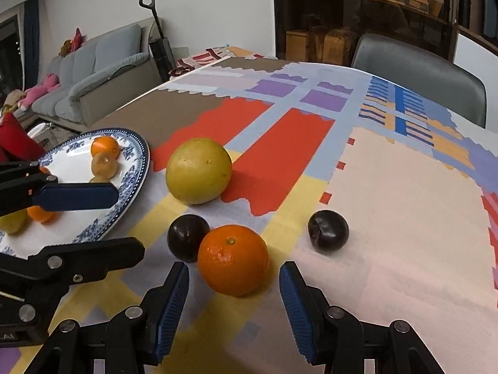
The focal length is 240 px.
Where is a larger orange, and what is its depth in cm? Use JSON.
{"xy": [233, 255], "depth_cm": 11.4}
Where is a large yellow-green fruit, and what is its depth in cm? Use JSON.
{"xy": [199, 169], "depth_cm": 15.4}
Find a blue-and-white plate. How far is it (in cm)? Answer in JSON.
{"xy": [69, 160], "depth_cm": 24.5}
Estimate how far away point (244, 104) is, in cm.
30.3
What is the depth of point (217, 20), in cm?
128.1
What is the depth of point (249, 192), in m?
0.188
